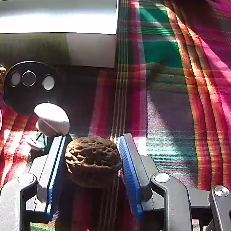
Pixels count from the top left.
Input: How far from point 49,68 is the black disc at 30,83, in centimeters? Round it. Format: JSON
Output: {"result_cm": 2}
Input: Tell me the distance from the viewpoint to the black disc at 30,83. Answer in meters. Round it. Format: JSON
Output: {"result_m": 0.14}
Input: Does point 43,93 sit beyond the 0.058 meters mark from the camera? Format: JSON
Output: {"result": true}
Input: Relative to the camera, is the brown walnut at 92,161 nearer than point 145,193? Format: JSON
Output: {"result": false}
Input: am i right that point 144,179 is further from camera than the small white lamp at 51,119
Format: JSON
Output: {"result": false}
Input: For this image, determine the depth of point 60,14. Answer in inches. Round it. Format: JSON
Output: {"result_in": 8}
